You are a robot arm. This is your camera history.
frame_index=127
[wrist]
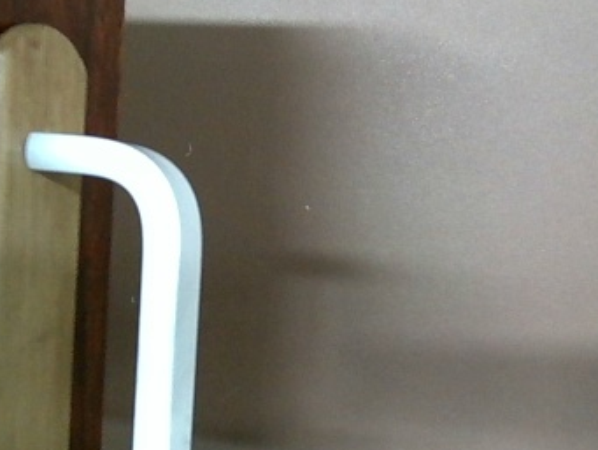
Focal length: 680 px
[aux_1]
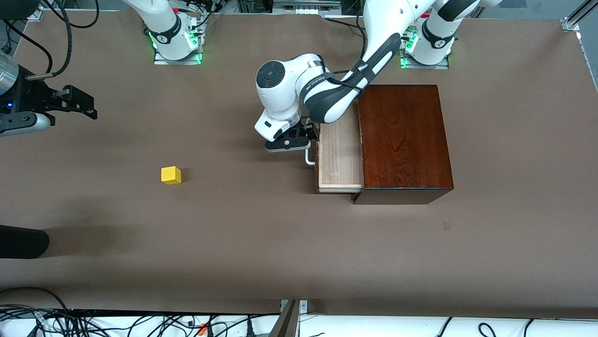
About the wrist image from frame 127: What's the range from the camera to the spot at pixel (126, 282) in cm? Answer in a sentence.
The distance between the lens and the spot at pixel (126, 282) is 29.8 cm.
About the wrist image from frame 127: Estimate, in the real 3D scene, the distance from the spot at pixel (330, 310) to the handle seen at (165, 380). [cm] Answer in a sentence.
The straight-line distance between the spot at pixel (330, 310) and the handle seen at (165, 380) is 14.8 cm.
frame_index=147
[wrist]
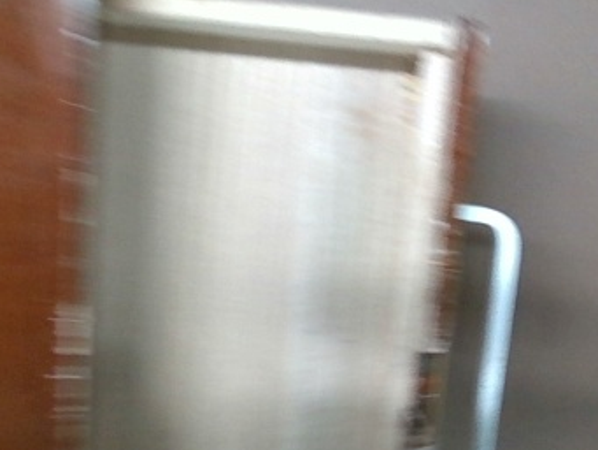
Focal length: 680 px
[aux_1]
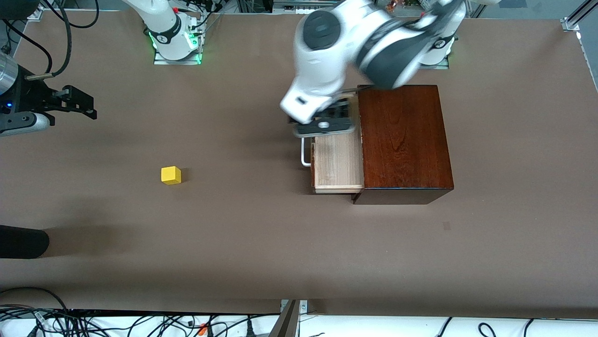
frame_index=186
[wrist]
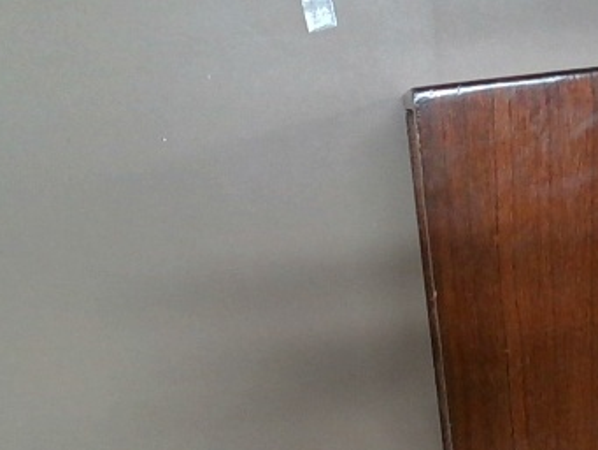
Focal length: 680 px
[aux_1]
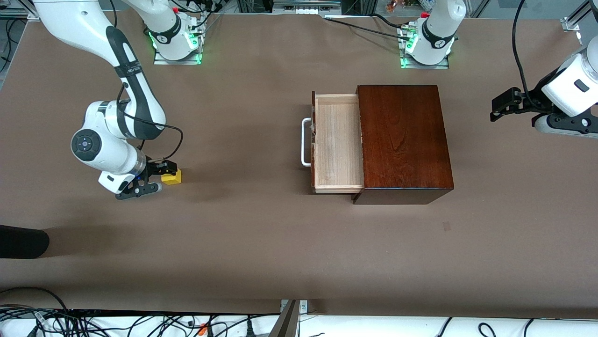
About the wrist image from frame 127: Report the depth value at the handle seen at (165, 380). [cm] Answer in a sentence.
The camera is separated from the handle seen at (165, 380) by 13.4 cm.
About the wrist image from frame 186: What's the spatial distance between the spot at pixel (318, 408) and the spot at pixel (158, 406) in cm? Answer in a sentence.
Taking depth into account, the spot at pixel (318, 408) and the spot at pixel (158, 406) are 14.1 cm apart.
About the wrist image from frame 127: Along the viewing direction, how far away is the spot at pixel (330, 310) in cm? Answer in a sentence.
The camera sees the spot at pixel (330, 310) at a depth of 27.7 cm.
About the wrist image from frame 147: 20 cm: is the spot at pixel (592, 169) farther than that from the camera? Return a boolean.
True
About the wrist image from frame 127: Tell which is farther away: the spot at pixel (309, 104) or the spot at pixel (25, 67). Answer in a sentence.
Between the spot at pixel (309, 104) and the spot at pixel (25, 67), the object deeper in the scene is the spot at pixel (309, 104).
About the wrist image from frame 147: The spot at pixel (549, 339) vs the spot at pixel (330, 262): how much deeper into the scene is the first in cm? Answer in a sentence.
Subtracting the depth of the spot at pixel (330, 262) from that of the spot at pixel (549, 339) gives 10.2 cm.
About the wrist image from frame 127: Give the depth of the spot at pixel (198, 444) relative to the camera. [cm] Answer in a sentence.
Along the camera's viewing axis, the spot at pixel (198, 444) is 29.5 cm out.
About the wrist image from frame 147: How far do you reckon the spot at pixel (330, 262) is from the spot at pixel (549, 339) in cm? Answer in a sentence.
distance from the spot at pixel (330, 262) to the spot at pixel (549, 339) is roughly 19.9 cm
